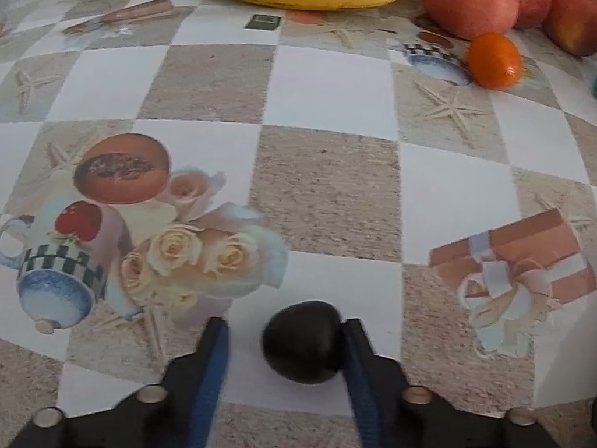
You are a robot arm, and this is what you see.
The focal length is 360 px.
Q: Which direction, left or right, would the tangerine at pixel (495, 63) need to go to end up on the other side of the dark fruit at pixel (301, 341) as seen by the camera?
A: Left
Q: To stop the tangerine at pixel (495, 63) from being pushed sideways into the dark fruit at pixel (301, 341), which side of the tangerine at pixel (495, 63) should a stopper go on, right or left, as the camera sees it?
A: Left
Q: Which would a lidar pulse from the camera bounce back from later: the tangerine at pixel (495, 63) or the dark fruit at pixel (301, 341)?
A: The tangerine
